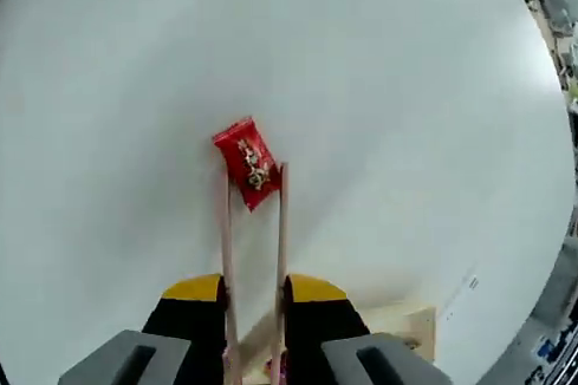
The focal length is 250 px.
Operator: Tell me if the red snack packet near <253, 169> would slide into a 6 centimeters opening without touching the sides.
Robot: yes
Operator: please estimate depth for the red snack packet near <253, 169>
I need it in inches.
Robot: 4.9
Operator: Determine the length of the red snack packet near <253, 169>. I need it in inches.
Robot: 1.6
